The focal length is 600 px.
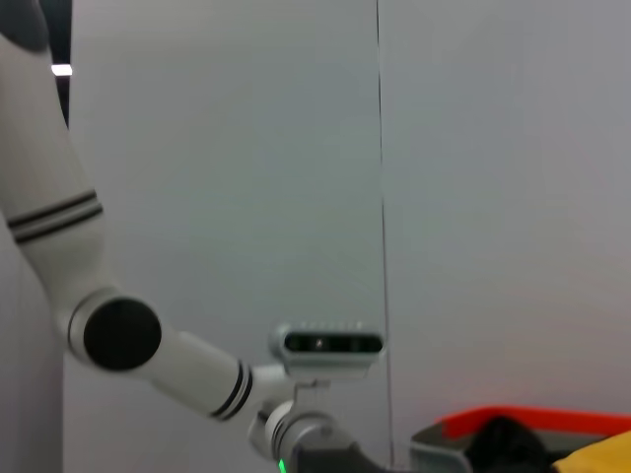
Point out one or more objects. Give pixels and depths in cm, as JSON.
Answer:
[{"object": "yellow cloth", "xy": [601, 454], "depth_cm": 61.7}]

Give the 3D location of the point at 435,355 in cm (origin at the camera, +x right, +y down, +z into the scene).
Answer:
(14.2, 14.7, 75.0)

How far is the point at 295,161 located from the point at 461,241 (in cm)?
23.9

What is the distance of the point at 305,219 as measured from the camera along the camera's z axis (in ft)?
2.533

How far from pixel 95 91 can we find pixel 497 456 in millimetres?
671

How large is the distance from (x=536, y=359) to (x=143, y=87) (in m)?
0.609

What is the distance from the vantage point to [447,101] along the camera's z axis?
2.588 feet

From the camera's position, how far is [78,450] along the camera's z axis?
0.731 meters

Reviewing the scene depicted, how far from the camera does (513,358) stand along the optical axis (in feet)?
2.441

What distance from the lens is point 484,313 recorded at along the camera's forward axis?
0.753 m

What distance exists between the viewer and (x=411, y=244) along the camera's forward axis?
30.22 inches

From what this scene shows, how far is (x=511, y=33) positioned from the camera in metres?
0.799

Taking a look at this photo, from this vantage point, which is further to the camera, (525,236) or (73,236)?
(525,236)

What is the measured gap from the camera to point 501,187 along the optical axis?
772mm

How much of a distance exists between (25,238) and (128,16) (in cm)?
46.9

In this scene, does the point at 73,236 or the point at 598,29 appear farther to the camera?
the point at 598,29

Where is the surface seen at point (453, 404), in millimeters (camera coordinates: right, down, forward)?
(162, 206, 743)
